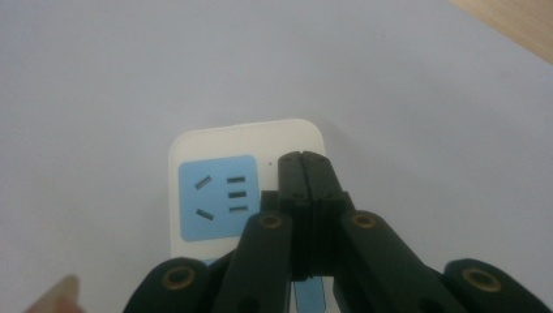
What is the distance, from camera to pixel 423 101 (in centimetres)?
16.7

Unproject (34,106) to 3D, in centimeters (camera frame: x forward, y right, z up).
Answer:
(16.4, -14.1, 2.9)

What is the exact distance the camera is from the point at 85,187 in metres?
0.154

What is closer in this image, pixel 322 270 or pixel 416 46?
pixel 322 270

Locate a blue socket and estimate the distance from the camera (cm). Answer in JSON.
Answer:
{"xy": [217, 197], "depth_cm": 12.3}

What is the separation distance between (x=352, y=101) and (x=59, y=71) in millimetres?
177

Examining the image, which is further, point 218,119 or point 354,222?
point 218,119

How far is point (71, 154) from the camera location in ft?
0.518

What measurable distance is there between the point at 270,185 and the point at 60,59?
15.5 cm

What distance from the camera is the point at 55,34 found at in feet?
0.575

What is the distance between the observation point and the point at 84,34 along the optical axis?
0.176 meters

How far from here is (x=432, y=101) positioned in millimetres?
167

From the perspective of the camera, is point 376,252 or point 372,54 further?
point 372,54

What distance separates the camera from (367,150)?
6.28 inches

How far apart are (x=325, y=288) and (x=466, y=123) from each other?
0.429 feet

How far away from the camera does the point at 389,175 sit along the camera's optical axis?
6.15 inches

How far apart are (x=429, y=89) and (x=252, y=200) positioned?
0.126 metres

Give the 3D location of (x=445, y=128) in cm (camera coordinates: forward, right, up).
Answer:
(16.3, 9.8, 1.6)
